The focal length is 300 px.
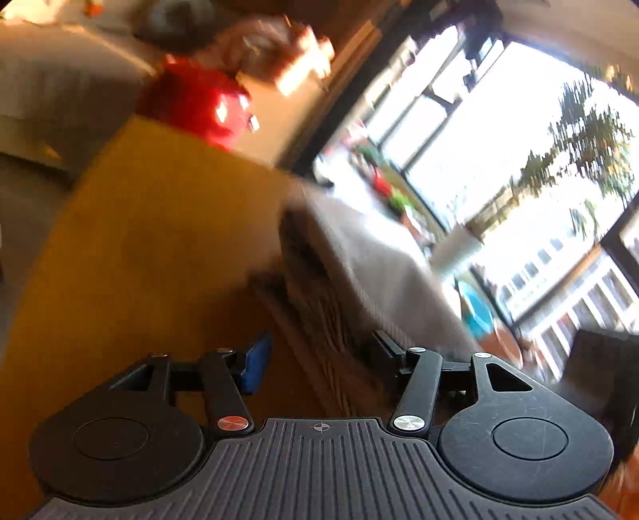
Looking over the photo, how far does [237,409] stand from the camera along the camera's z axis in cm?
6.7

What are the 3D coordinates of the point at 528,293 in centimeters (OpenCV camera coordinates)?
(153.0, 20.4, 180.0)

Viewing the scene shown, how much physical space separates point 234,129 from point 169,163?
0.335m

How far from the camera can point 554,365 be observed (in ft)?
5.016

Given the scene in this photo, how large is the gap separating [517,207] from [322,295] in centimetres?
206.6

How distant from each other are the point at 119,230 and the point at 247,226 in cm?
13.3

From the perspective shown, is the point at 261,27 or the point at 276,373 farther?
the point at 261,27

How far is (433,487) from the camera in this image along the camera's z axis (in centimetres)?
4.2

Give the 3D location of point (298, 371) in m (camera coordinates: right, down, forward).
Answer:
(-0.016, 0.076, 0.206)

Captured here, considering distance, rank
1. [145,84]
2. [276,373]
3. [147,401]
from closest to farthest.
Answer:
1. [147,401]
2. [276,373]
3. [145,84]

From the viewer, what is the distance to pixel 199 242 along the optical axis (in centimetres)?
24.2

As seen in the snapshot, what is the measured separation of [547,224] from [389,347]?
92.28 inches

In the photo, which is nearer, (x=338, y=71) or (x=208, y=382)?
(x=208, y=382)

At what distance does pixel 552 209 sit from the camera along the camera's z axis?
5.528 ft

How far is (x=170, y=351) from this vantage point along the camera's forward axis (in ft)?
0.537

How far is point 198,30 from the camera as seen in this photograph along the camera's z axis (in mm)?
886

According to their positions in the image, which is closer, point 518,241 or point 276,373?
point 276,373

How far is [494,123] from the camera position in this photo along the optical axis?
224.9cm

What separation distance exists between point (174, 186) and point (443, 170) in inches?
117.40

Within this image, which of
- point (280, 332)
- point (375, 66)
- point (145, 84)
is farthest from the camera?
point (375, 66)

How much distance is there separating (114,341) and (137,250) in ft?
0.260

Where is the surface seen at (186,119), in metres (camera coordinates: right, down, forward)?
(-0.254, -0.278, 0.479)

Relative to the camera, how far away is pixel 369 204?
2416 mm
